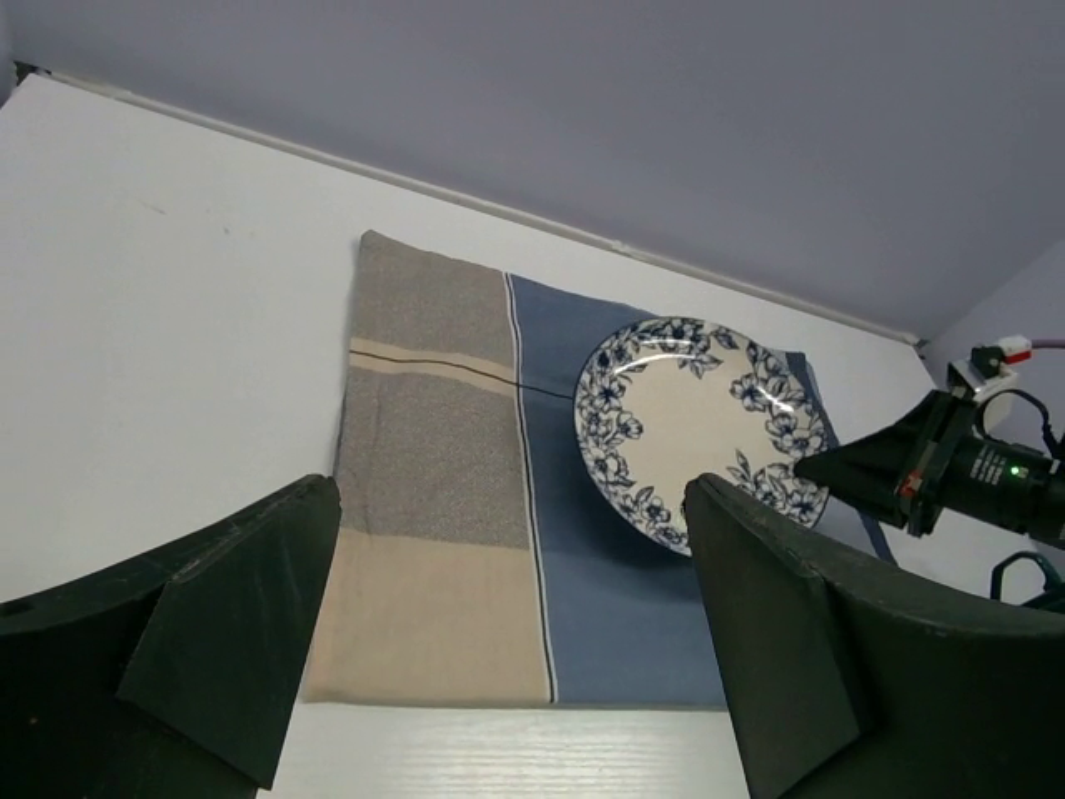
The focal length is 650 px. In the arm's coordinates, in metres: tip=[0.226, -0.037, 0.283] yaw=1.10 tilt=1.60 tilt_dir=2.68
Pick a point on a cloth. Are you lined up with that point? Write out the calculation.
Cloth: pixel (493, 586)
Where the gripper would land if lowered vertically: (321, 753)
Error right in the image ≈ 0.092 m
Error up in the image ≈ 0.111 m
Image right, in the arm's axes = (cos(yaw), sin(yaw)) = (cos(1.10), sin(1.10)) = (0.454, 0.891)
Image up, in the arm's axes = (-sin(yaw), cos(yaw)) = (-0.891, 0.454)
Move = error right × image right + error up × image up = 0.092 × (0.454, 0.891) + 0.111 × (-0.891, 0.454) = (-0.057, 0.132) m
Target = tip + move = (0.226, -0.037) + (-0.057, 0.132) = (0.169, 0.095) m
Length of the move = √((-0.057)² + 0.132²) = 0.144 m
Lined up (within 0.02 m)? 0.144 ≥ 0.02, so no
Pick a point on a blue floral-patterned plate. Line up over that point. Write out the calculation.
Blue floral-patterned plate: pixel (678, 400)
Where the gripper would land if lowered vertically: (321, 753)
Error right in the image ≈ 0.229 m
Error up in the image ≈ 0.277 m
Image right, in the arm's axes = (cos(yaw), sin(yaw)) = (cos(1.10), sin(1.10)) = (0.454, 0.891)
Image up, in the arm's axes = (-sin(yaw), cos(yaw)) = (-0.891, 0.454)
Move = error right × image right + error up × image up = 0.229 × (0.454, 0.891) + 0.277 × (-0.891, 0.454) = (-0.143, 0.330) m
Target = tip + move = (0.226, -0.037) + (-0.143, 0.330) = (0.083, 0.293) m
Length of the move = √((-0.143)² + 0.330²) = 0.360 m
Lined up to begin with (within 0.02 m)? 0.360 ≥ 0.02, so no
